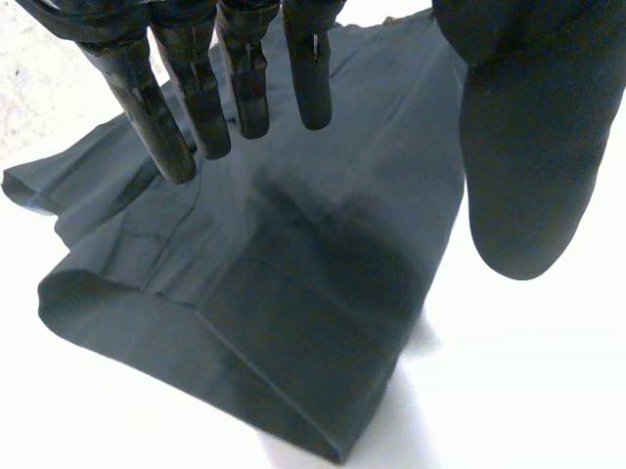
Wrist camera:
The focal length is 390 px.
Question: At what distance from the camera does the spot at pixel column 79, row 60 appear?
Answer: 65.3 cm

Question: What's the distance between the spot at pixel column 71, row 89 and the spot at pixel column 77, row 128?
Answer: 7.6 cm

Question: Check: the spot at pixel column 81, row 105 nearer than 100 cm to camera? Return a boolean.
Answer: true

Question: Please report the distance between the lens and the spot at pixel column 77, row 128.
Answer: 65.2 cm

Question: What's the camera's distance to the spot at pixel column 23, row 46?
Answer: 60.8 cm

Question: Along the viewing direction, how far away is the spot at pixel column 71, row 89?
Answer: 66.4 cm

